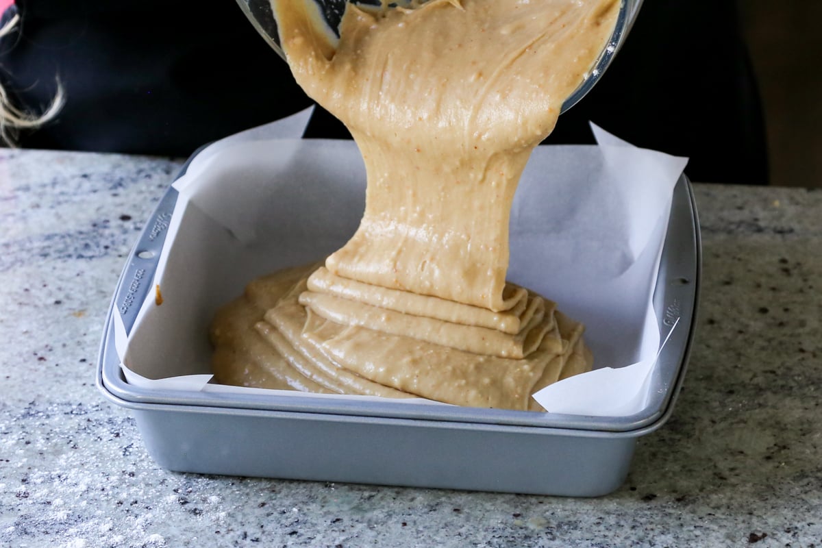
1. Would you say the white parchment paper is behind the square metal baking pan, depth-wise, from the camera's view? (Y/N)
Y.
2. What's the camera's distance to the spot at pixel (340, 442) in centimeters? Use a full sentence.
Looking through the camera, the spot at pixel (340, 442) is about 58.8 centimetres away.
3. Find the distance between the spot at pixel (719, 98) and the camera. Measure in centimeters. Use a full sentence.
The image puts the spot at pixel (719, 98) at a depth of 82.4 centimetres.
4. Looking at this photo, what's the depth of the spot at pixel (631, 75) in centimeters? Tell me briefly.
The spot at pixel (631, 75) sits 81.1 centimetres from the camera.
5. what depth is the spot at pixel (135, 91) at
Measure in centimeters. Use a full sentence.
The spot at pixel (135, 91) is at a depth of 81.2 centimetres.
